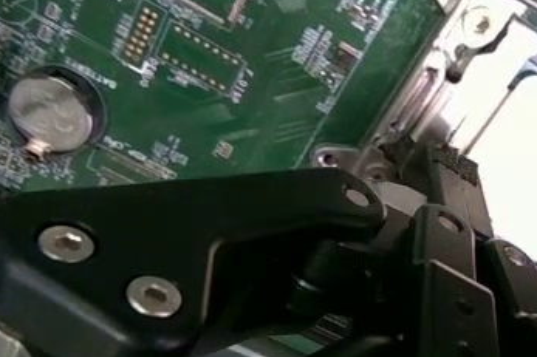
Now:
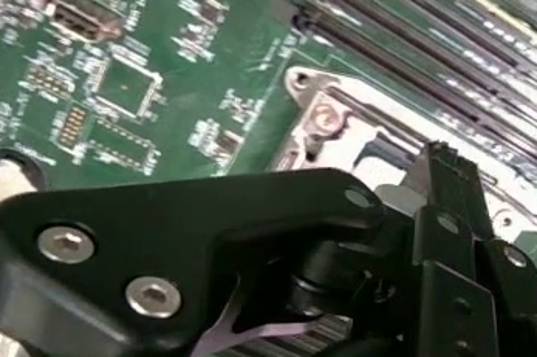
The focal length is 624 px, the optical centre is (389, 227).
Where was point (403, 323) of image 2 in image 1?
on the gripper
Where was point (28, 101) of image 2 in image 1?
out of view
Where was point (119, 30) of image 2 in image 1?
out of view
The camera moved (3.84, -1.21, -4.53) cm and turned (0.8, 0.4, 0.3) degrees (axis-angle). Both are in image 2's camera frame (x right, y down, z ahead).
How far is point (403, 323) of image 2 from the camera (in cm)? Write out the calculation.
Match in image 1: it moves with the camera, so can't triangulate
Estimated depth ≈ 9.1 cm
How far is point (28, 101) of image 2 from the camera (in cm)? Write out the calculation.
Match in image 1: out of view, so can't triangulate
Estimated depth ≈ 18.9 cm
